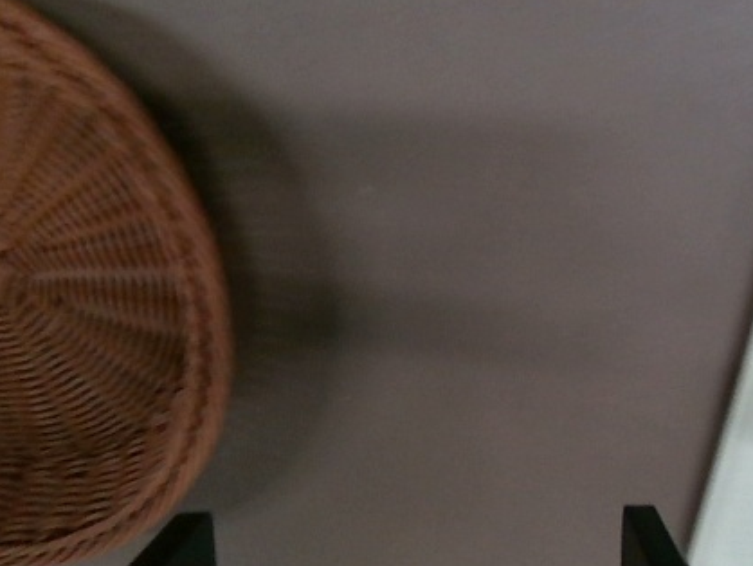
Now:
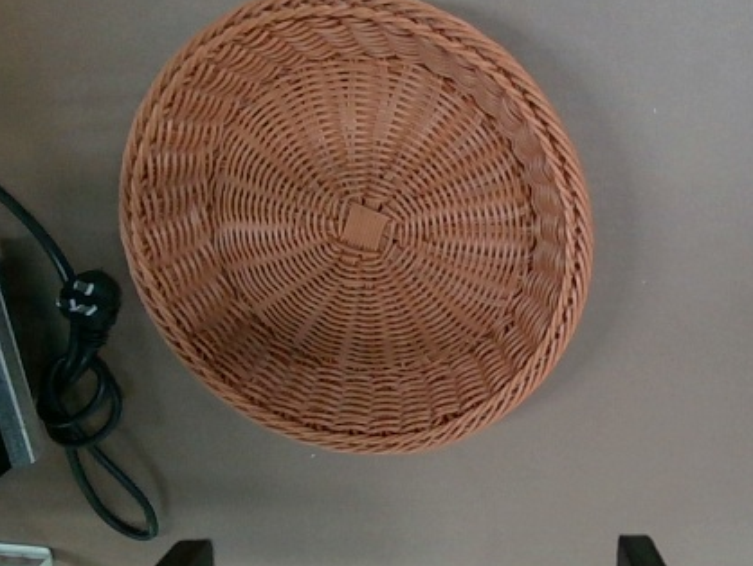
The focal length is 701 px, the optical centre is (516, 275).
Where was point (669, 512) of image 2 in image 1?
out of view
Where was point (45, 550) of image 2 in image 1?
out of view
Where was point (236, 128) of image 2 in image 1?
out of view
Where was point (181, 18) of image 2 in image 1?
out of view
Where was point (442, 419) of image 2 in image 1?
[51, 533]
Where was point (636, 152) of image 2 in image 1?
[339, 238]
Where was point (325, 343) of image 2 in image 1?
out of view
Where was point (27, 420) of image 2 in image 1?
out of view
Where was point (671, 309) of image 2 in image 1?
[374, 437]
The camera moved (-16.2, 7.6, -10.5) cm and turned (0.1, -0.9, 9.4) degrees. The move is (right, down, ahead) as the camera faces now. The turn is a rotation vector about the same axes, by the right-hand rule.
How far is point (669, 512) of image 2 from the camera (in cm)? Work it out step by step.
In image 1: out of view, so can't triangulate
Depth by eye ≈ 53.1 cm
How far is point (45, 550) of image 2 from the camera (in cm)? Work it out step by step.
In image 1: out of view, so can't triangulate
Depth by eye ≈ 57.4 cm
